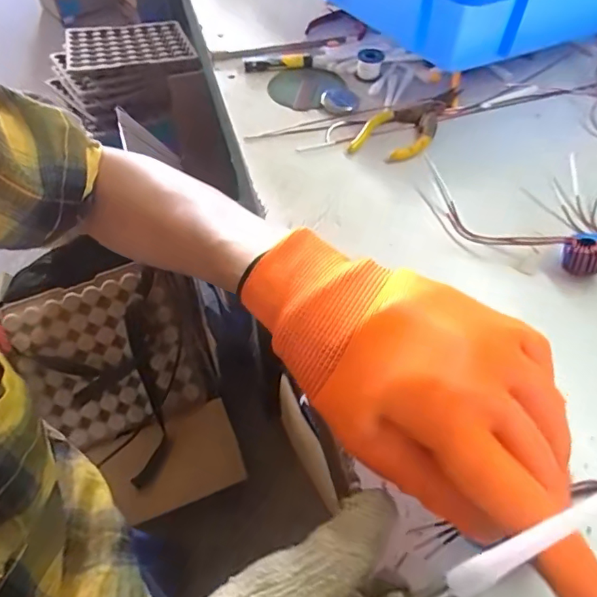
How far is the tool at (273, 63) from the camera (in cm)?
54.8
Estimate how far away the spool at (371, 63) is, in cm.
51.8
